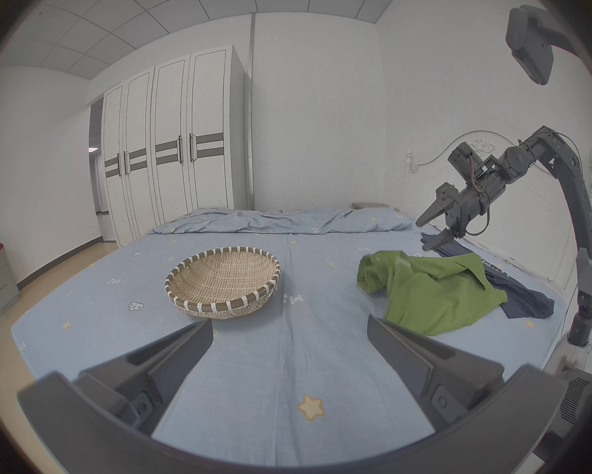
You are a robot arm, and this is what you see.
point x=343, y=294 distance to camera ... 0.42 m
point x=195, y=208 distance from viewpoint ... 1.37 m
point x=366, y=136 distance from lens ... 1.70 m
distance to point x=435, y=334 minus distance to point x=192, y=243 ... -0.48 m
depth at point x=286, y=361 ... 0.25 m
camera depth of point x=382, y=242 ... 0.76 m
